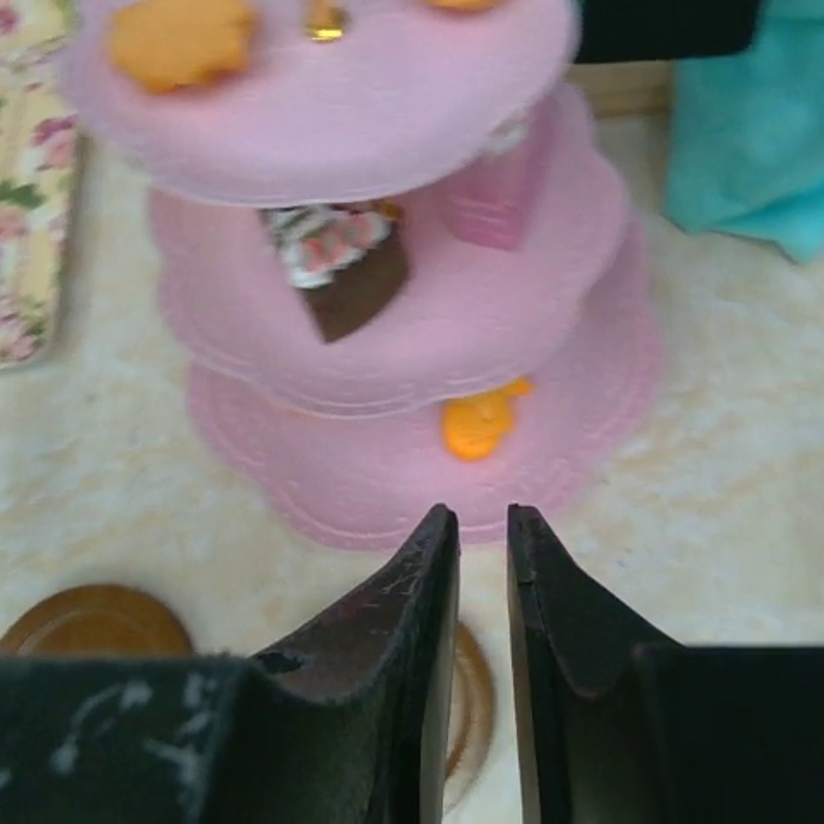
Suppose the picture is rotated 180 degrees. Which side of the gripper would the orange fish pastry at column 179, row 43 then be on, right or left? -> right
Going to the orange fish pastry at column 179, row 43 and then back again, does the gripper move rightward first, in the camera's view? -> no
